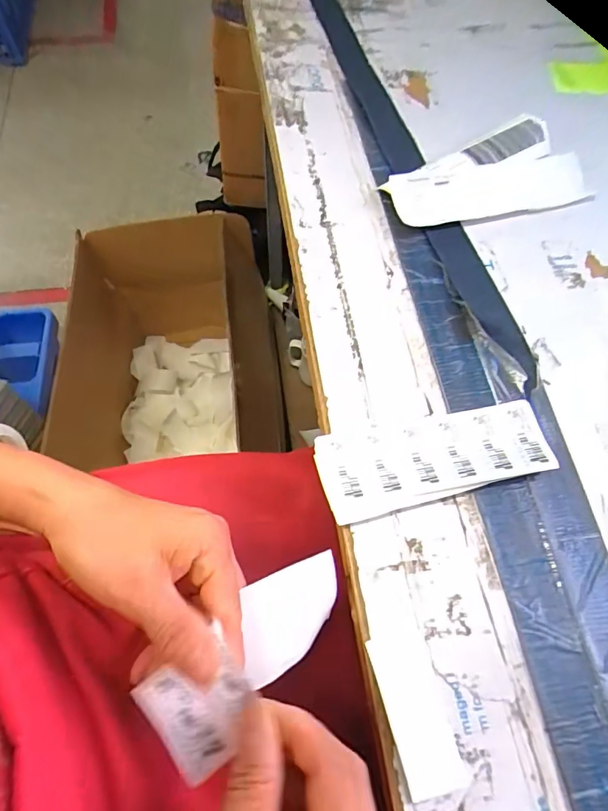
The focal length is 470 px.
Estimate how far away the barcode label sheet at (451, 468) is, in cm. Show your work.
Opposite edges: (322, 484), (539, 425)
Real size ≈ 15.3 cm
Size in the image = √((539 − 322)² + (484 − 425)²) = 225 px
Distance = focal length × real size / size in the image = 470 × 15.3 / 225 = 32.0 cm
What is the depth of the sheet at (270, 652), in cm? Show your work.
Opposite edges: (158, 737), (337, 573)
Real size ≈ 13.0 cm
Size in the image = √((337 − 158)² + (737 − 573)²) = 243 px
Distance = focal length × real size / size in the image = 470 × 13.0 / 243 = 25.1 cm
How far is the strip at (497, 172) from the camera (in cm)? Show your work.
Opposite edges: (408, 226), (570, 153)
Real size ≈ 17.3 cm
Size in the image = √((570 − 408)² + (226 − 153)²) = 178 px
Distance = focal length × real size / size in the image = 470 × 17.3 / 178 = 45.7 cm
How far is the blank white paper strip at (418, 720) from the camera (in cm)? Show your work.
Opposite edges: (396, 637), (444, 796)
Real size ≈ 9.2 cm
Size in the image = √((444 − 396)² + (796 − 637)²) = 166 px
Distance = focal length × real size / size in the image = 470 × 9.2 / 166 = 26.0 cm
